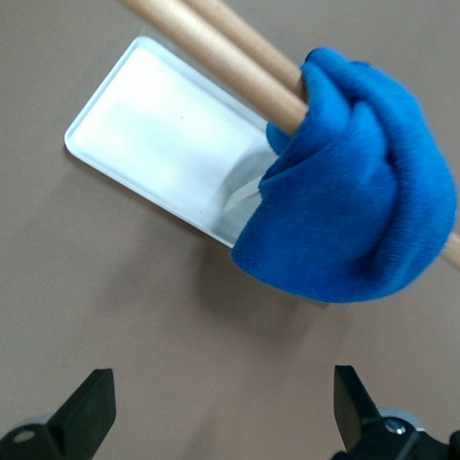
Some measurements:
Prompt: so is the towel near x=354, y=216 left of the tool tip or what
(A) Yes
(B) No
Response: B

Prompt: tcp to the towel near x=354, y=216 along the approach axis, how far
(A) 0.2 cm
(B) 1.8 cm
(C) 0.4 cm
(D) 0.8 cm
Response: B

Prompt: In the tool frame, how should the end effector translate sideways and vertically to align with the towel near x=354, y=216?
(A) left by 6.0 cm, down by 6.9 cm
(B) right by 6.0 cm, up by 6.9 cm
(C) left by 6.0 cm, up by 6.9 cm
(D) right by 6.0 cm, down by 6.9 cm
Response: B

